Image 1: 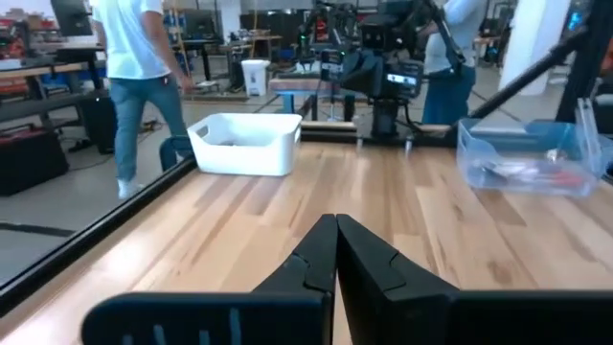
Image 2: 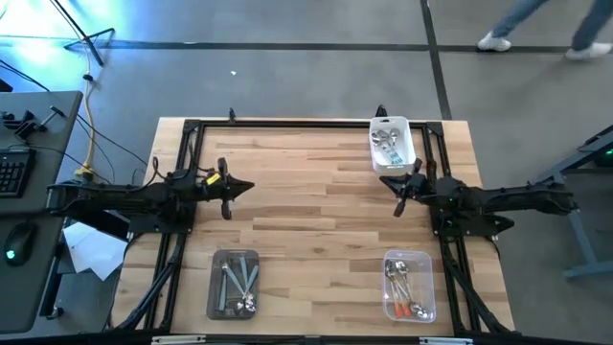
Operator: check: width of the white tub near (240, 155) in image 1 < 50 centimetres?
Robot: Yes
